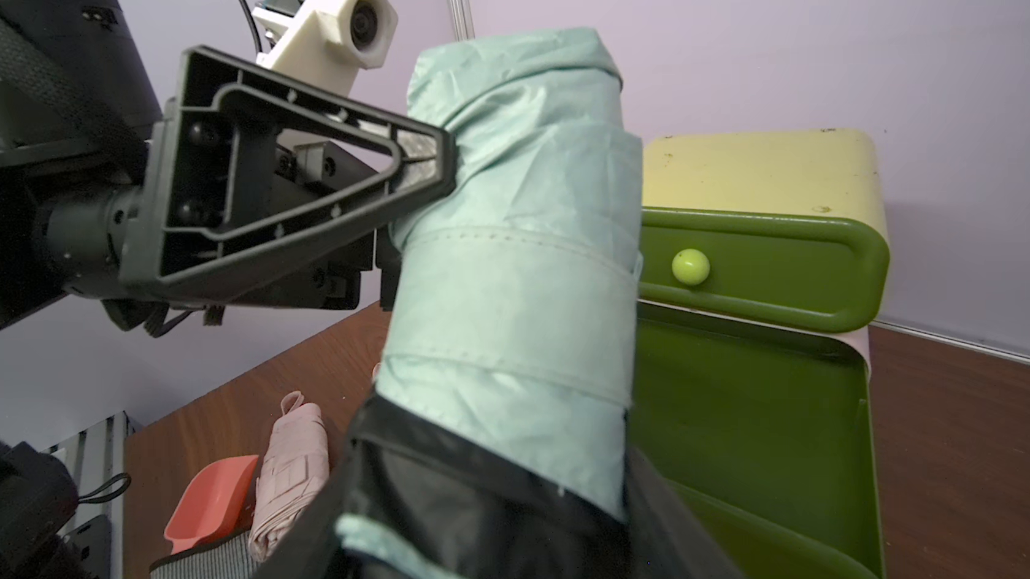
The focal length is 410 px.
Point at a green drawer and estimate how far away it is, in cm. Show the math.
Location: (797, 270)
Endpoints: (759, 320), (767, 214)
Size in pixels = sqrt((767 - 759)^2 + (320 - 214)^2) = 106 px
Real size: about 6.6 cm
Depth = focal length * real size / size in pixels = 410 * 6.6 / 106 = 25.5 cm
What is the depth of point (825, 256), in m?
0.24
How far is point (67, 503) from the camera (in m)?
0.34
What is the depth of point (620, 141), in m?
0.10
